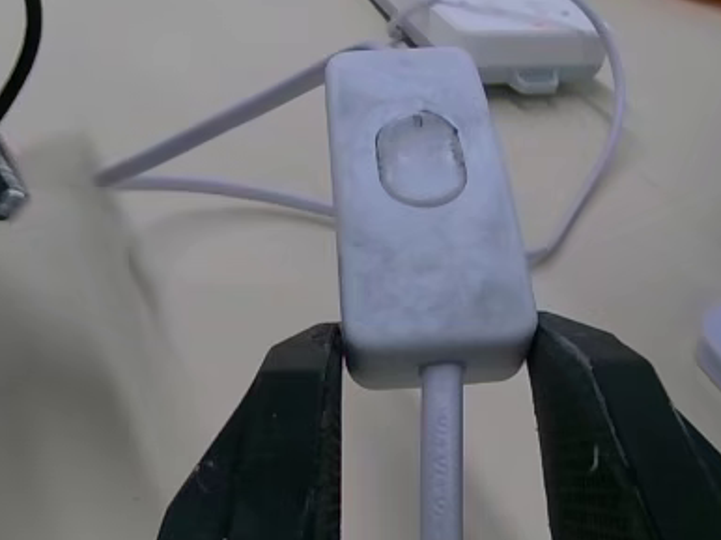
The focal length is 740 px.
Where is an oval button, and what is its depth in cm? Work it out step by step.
Pixel: (419, 163)
Edge pixels: (377, 169), (461, 152)
Span in the image = √((461 − 377)² + (169 − 152)²) = 86 px
Actual span ≈ 1.2 cm
Distance from the camera = focal length × actual span / span in the image = 740 × 1.2 / 86 = 10.3 cm
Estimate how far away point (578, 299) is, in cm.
25.9
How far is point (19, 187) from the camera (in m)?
0.145
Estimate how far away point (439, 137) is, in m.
0.107
